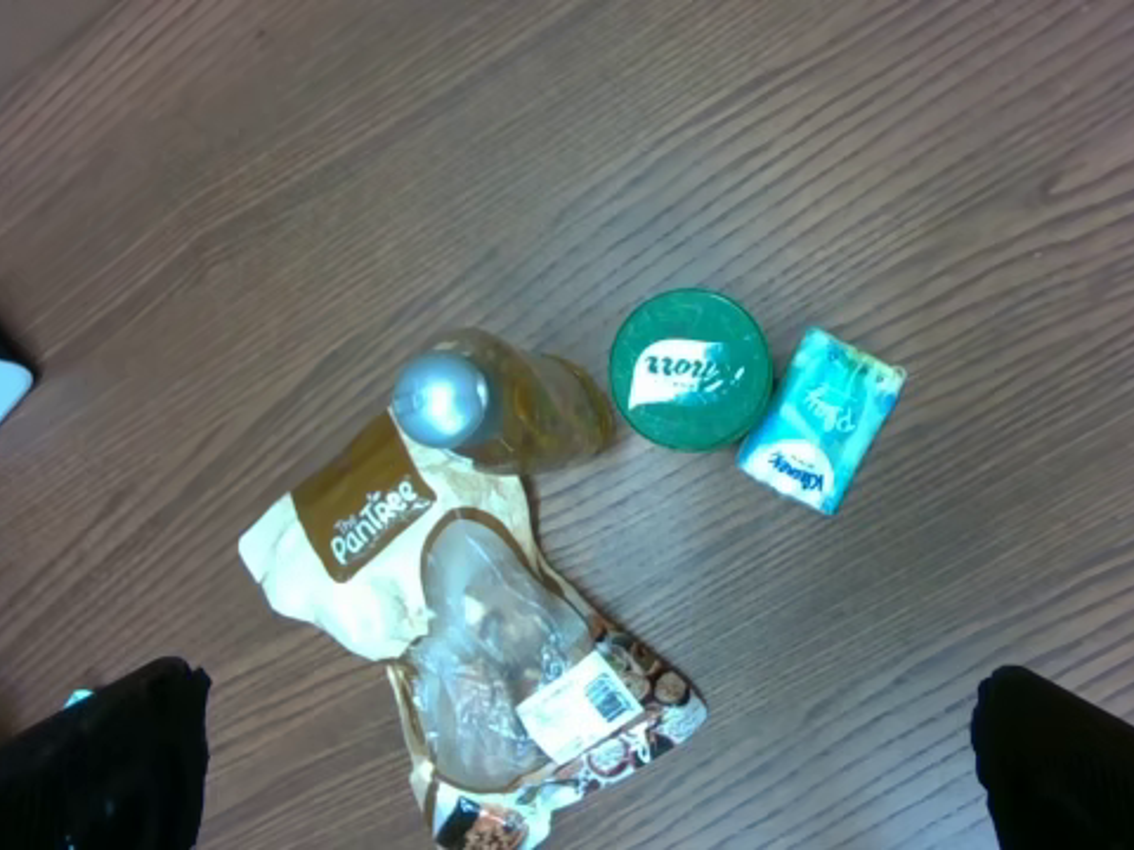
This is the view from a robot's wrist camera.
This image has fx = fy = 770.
Input: Suppose the picture is rotated 270 degrees counterclockwise. Is the teal wipes packet located at (802, 452) then in the bottom or top half?
Output: bottom
Input: If you were aiming the camera, would you swing it right or left to put the teal wipes packet located at (802, 452) dead centre?
Output: right
